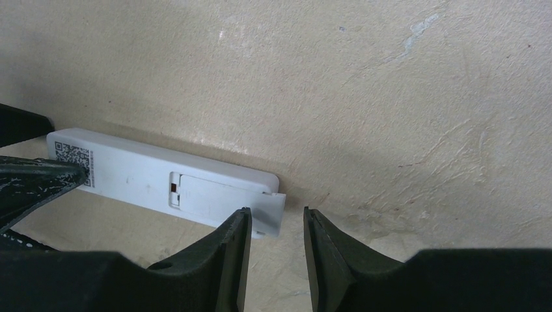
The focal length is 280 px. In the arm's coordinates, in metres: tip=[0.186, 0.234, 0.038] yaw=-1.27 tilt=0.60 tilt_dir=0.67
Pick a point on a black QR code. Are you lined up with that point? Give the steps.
Black QR code: at (71, 154)
Going straight down, the gripper lands at: (280, 205)
Gap right in the picture ≈ -0.134 m
Gap up in the picture ≈ 0.022 m
Picture right, in the arm's axes = (cos(yaw), sin(yaw)) = (cos(-1.27), sin(-1.27)) = (0.296, -0.955)
Picture up, in the arm's axes = (-sin(yaw), cos(yaw)) = (0.955, 0.296)
Move = gap right × picture right + gap up × picture up = -0.134 × (0.296, -0.955) + 0.022 × (0.955, 0.296) = (-0.019, 0.134) m
New position = tip + move = (0.186, 0.234) + (-0.019, 0.134) = (0.167, 0.368) m
Distance to move = √((-0.019)² + 0.134²) = 0.135 m
Lined up (within 0.02 m)? 0.135 ≥ 0.02, so no
